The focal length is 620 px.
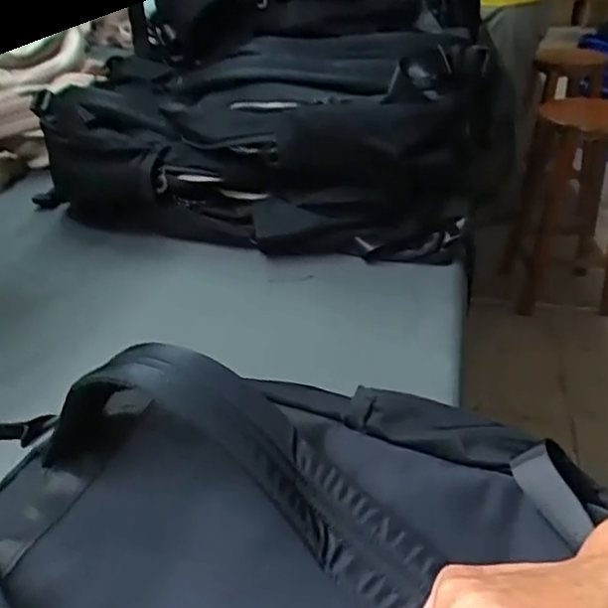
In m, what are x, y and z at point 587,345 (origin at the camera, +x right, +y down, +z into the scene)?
(0.839, 0.122, 1.847)

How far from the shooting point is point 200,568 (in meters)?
0.320

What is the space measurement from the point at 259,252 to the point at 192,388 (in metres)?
0.412

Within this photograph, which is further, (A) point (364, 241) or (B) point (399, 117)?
(A) point (364, 241)

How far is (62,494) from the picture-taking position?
377 millimetres

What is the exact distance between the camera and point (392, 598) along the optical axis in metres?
0.297

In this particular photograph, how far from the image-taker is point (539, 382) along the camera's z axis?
5.483 feet

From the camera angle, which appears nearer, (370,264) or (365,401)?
(365,401)

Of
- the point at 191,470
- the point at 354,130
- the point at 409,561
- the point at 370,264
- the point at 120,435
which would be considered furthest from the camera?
the point at 370,264

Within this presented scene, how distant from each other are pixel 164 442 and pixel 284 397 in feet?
0.271

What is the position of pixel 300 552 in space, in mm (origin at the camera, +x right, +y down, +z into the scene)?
(-2, 126, 317)

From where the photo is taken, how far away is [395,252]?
2.250ft

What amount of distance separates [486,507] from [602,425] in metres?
1.418

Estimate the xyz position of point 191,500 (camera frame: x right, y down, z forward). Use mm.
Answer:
(-64, 112, 356)

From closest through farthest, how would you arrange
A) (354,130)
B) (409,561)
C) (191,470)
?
(409,561) → (191,470) → (354,130)

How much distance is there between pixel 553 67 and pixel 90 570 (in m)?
2.093

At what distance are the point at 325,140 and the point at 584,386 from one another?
52.42 inches

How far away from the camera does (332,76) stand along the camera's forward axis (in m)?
0.735

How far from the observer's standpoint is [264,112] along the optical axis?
2.349 feet

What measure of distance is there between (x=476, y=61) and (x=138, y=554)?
636 mm

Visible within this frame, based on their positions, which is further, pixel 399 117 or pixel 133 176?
pixel 133 176

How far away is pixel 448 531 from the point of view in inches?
13.08

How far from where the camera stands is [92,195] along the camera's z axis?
79.7cm
